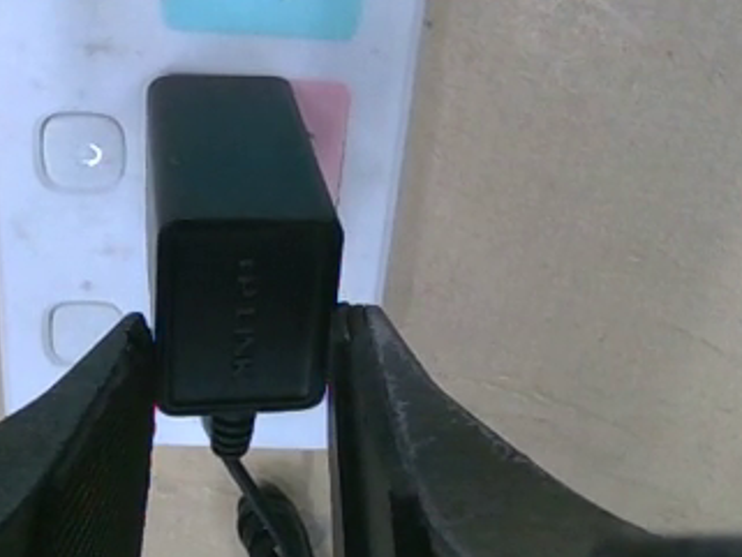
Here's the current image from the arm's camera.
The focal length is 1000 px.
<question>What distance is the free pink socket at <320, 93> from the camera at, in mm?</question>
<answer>In this image, the depth of the free pink socket at <320, 93> is roughly 179 mm.</answer>
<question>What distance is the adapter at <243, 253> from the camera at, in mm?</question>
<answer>In this image, the depth of the adapter at <243, 253> is roughly 136 mm.</answer>
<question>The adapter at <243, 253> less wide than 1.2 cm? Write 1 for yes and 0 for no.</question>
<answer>0</answer>
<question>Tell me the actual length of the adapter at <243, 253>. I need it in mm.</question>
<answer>The longest measurement of the adapter at <243, 253> is around 57 mm.</answer>
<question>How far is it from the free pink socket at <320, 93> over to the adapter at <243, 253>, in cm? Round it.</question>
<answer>A string stretched from the free pink socket at <320, 93> to the adapter at <243, 253> would measure 5 cm.</answer>
